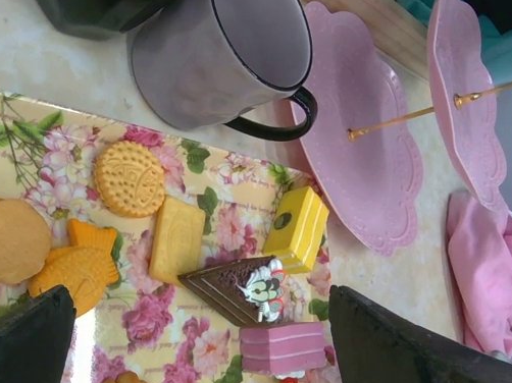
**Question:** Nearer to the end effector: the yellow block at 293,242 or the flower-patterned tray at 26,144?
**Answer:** The closer one is the flower-patterned tray.

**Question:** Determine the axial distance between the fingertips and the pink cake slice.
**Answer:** It's 58 millimetres.

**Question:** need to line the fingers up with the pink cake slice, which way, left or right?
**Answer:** Right.

